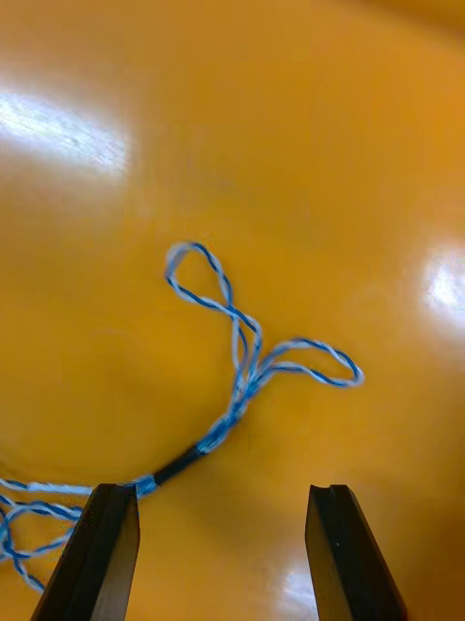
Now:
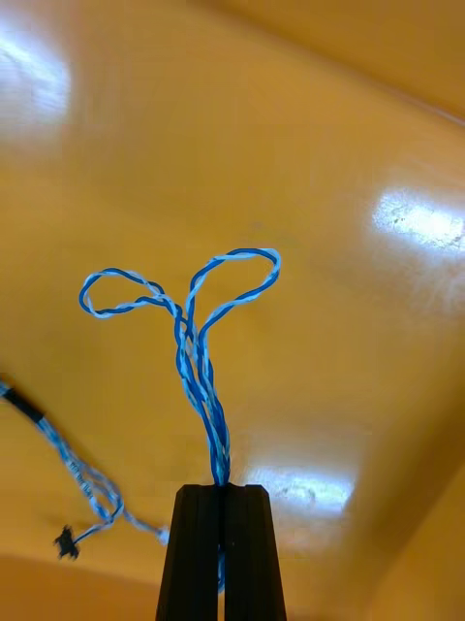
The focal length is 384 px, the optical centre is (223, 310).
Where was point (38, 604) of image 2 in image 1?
out of view
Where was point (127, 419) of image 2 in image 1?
[30, 425]
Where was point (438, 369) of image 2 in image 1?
[449, 393]
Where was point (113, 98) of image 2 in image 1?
[40, 37]
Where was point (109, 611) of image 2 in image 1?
out of view
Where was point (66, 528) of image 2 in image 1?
out of view
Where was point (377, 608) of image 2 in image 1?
out of view
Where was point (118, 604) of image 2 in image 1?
out of view
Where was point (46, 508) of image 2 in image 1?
out of view
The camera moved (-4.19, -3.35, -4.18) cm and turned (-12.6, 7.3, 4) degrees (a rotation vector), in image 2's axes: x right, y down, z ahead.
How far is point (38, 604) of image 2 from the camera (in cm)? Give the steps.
Same point in image 1: out of view, so can't triangulate
Estimated depth: about 19.1 cm
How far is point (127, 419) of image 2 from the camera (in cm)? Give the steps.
Same point in image 1: (30, 425)
Lens distortion: small
With the camera's turn undone = (30, 425) rotated by (12.6, -7.3, -4) degrees = (-19, 357)
Parallax in x = -19 - 127 = -146 px
Pixels from centre = -19 - 223 = -242 px
Depth = (focal length * move right - pixels from centre * move ahead) / parallax = (384 * (-4.19) - (-242) * (-4.18)) / (-146) = (-1608.96 - 1011.56) / (-146) = -2620.52 / (-146) = 17.9 cm
